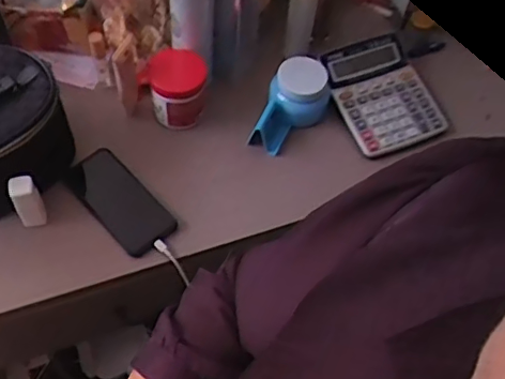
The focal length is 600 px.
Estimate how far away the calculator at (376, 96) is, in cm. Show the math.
Opposite edges: (356, 42), (409, 147)
Actual span: about 16.9 cm
Apparent span = sqrt((409 - 356)^2 + (147 - 42)^2) = 118 px
Distance = focal length * actual span / apparent span = 600 * 16.9 / 118 = 85.9 cm
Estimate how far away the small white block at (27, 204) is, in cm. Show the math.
Opposite edges: (17, 176), (38, 226)
Actual span: about 6.9 cm
Apparent span = sqrt((38 - 17)^2 + (226 - 176)^2) = 54 px
Distance = focal length * actual span / apparent span = 600 * 6.9 / 54 = 76.7 cm
